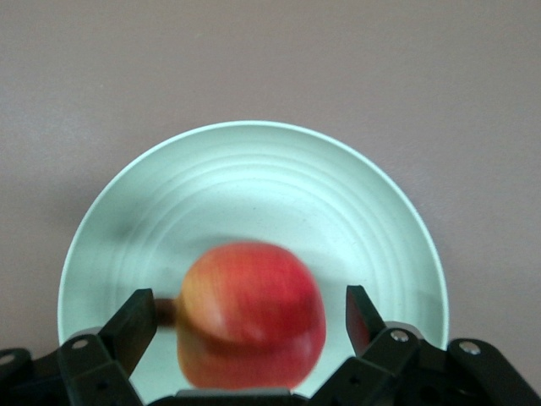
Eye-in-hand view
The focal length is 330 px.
Give me the range from the camera to the spot at 431,198. [cm] Round it. Looking through the camera, the spot at 431,198 is about 21 centimetres away.
what's the gap in depth from the spot at 111,204 to the spot at 396,29
[cm] Round it. The depth of the spot at 396,29 exceeds that of the spot at 111,204 by 3 centimetres.
Give an estimate of the distance between the spot at 396,29 and the spot at 117,295. [cm] Round it. The Euclidean distance from the spot at 396,29 to the spot at 117,295 measures 25 centimetres.
Estimate the camera's range to the spot at 339,17. [cm] Round it. The spot at 339,17 is at a depth of 22 centimetres.
From where the camera sits, does the spot at 19,73 lie nearer than the spot at 68,305? True or false? False
